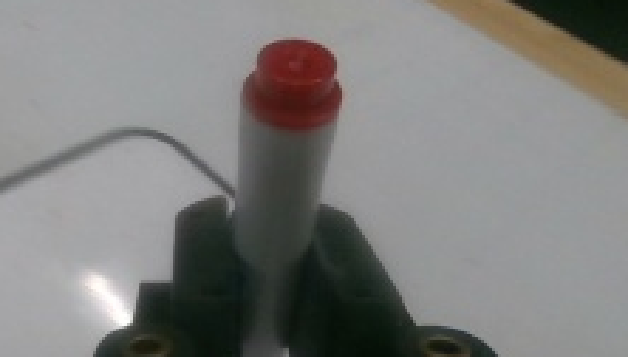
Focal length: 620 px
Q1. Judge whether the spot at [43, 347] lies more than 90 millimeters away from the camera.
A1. yes

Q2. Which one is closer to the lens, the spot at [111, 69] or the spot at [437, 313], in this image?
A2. spot at [437, 313]

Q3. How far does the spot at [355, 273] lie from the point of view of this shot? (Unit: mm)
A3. 85

